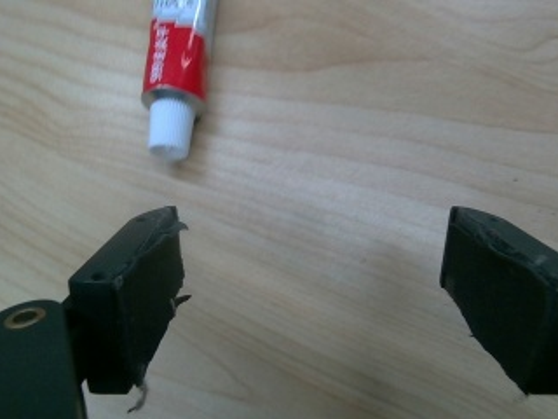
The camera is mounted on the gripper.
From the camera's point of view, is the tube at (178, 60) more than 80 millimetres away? Yep
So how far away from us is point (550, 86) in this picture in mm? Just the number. 135
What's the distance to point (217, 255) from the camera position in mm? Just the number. 131
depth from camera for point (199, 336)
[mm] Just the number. 126
